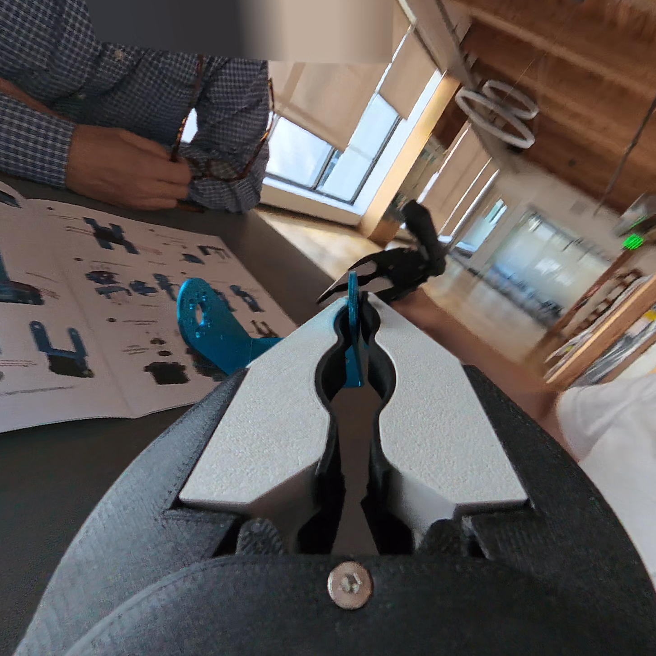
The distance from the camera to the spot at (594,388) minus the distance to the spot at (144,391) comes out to 6 inches.
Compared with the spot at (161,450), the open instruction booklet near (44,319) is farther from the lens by 7 inches.
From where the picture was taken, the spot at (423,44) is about 192 inches away.
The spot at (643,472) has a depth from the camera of 11 inches.
